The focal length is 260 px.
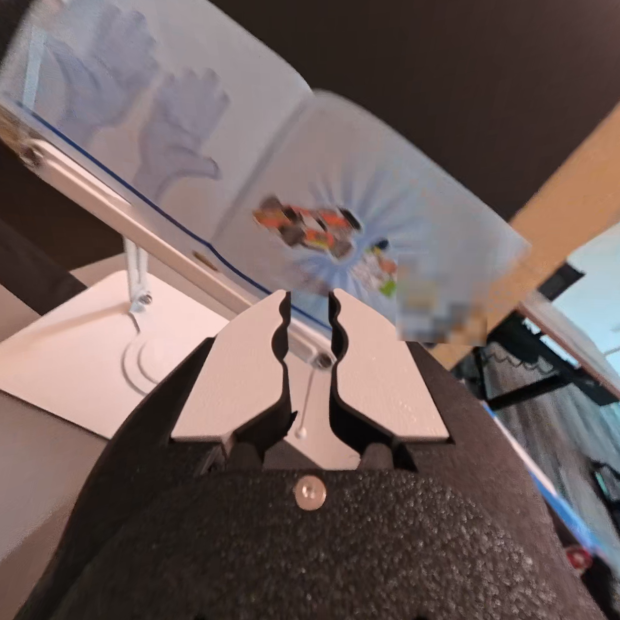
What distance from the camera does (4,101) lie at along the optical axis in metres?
0.140

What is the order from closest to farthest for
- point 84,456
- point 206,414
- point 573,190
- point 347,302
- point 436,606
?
1. point 436,606
2. point 206,414
3. point 347,302
4. point 573,190
5. point 84,456

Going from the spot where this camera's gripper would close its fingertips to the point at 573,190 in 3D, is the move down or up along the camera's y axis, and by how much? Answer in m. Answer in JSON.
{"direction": "up", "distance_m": 0.054}

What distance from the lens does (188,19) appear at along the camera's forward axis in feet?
0.414

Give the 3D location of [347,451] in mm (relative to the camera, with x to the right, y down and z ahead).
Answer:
(48, 178, 327)

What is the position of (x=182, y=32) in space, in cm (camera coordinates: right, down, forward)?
(-6.2, -13.6, 12.8)

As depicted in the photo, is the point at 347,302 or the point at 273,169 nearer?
the point at 347,302

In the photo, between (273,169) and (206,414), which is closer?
(206,414)

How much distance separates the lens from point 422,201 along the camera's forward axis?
0.139 metres

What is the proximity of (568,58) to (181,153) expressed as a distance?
19.2 cm

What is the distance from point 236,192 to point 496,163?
13.7 cm

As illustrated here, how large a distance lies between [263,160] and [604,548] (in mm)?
2996

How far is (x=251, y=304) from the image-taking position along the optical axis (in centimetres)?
14.8

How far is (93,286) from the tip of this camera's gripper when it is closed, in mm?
269

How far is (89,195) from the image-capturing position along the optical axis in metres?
0.135

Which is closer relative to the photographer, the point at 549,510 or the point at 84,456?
the point at 84,456

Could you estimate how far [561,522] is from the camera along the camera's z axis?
0.751 ft

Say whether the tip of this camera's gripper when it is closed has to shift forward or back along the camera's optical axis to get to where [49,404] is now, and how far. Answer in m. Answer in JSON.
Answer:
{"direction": "forward", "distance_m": 0.062}

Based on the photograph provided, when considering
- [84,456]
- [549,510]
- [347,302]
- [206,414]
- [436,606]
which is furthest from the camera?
[549,510]

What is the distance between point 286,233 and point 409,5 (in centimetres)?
11.7

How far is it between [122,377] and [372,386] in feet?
0.850

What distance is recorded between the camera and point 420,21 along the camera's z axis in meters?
0.121

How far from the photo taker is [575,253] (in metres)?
3.466

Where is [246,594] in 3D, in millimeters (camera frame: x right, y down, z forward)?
(-9, 42, 38)

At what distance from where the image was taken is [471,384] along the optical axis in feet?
6.827

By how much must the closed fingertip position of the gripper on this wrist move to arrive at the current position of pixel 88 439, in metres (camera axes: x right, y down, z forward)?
(-0.178, 0.112, 0.065)

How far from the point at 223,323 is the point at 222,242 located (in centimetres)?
20.7
